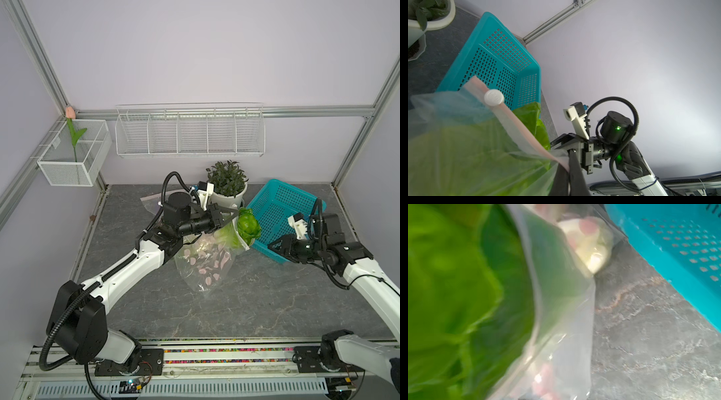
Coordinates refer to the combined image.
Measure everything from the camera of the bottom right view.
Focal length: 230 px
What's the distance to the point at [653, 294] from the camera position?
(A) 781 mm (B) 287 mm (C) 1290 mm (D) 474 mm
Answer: B
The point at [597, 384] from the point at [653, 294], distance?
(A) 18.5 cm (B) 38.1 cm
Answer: A
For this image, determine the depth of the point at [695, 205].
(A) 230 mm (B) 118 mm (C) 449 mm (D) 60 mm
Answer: A
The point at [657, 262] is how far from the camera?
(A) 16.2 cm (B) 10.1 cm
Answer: A
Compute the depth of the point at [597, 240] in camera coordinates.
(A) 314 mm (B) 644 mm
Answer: A
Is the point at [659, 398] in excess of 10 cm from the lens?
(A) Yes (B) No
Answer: A
